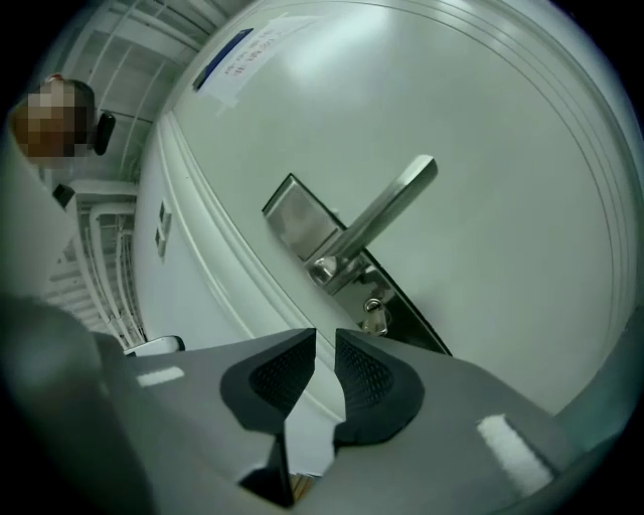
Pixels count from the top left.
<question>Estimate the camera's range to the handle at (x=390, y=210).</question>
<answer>about 10cm</answer>
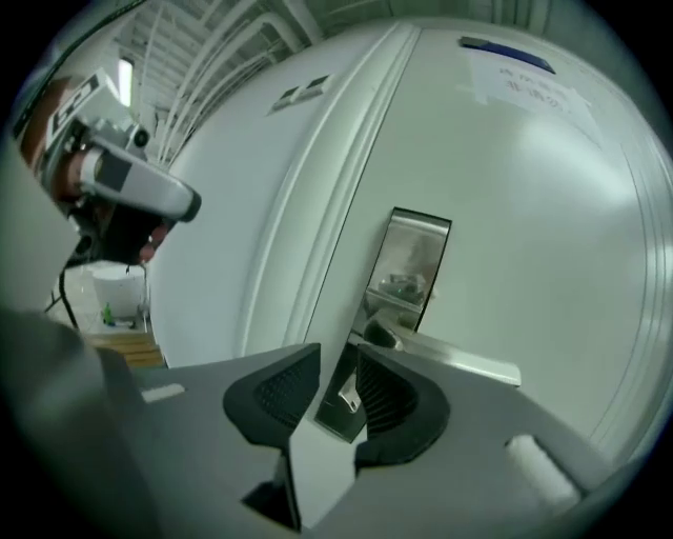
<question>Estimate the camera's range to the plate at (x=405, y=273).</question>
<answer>about 16cm</answer>
